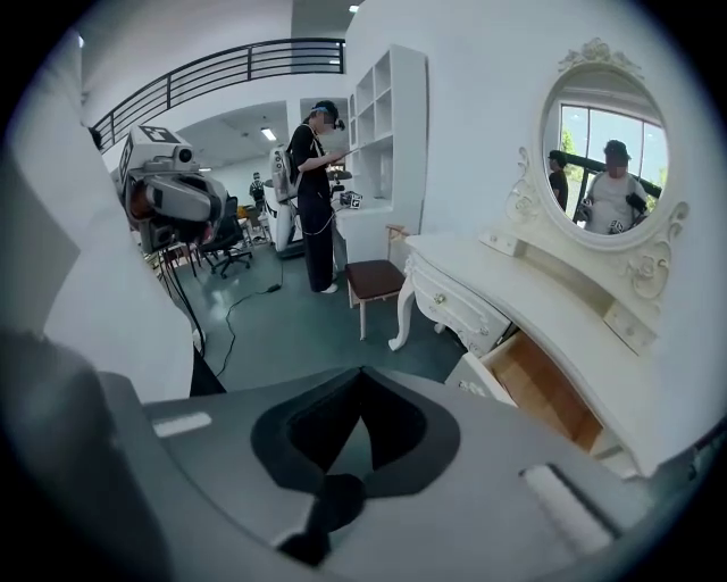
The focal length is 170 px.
**Question:** Do you see a person anywhere? (yes/no)
**Answer:** yes

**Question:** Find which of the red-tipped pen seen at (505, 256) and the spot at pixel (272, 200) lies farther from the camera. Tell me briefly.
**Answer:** I don't see a red-tipped pen.

**Question:** What's the depth to the spot at pixel (231, 377) in mm? Answer in a sentence.
**Answer:** Looking through the camera, the spot at pixel (231, 377) is about 999 mm away.

